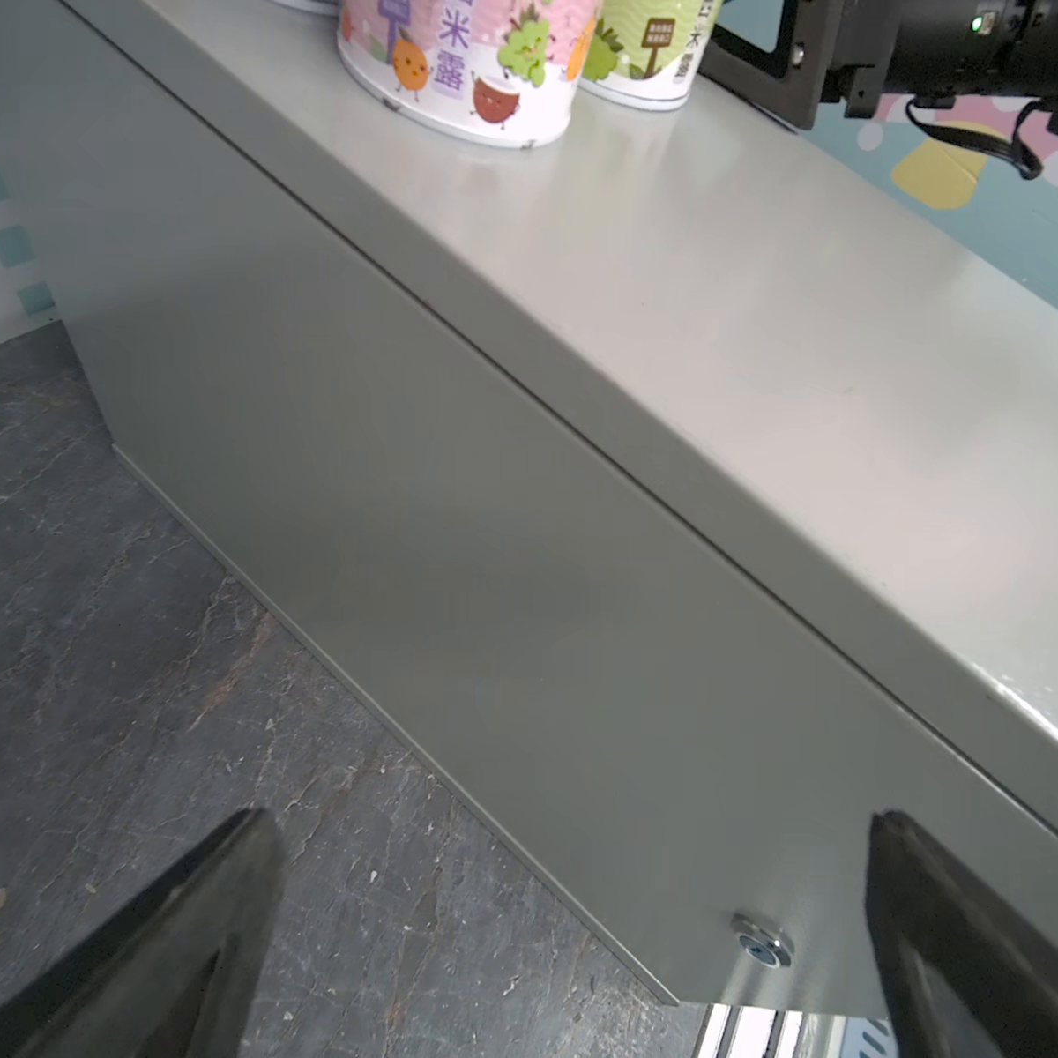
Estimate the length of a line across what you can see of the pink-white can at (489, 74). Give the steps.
Physical size ~ 6.6 cm
Endpoints: (351, 74), (579, 74)
Size in the image = 579 - 351 = 228 px
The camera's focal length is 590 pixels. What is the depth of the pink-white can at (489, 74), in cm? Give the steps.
Depth = focal length * physical size / size in the image = 590 * 6.6 / 228 = 17.1 cm
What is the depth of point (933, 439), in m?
0.165
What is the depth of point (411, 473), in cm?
21.2
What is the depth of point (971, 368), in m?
0.196
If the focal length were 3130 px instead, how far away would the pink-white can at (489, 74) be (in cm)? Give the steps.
Depth = focal length * physical size / size in the image = 3130 * 6.6 / 228 = 90.6 cm
